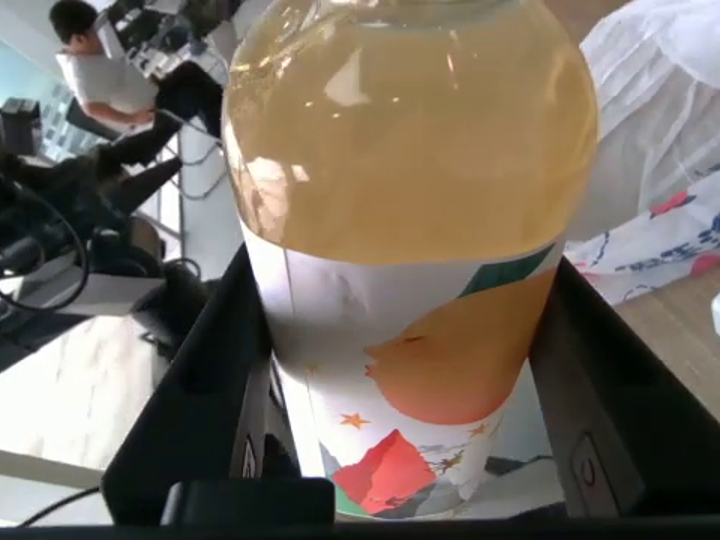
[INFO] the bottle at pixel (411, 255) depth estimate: 7 centimetres
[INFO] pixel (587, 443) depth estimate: 8 centimetres
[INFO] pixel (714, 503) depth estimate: 7 centimetres
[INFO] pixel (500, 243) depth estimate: 8 centimetres
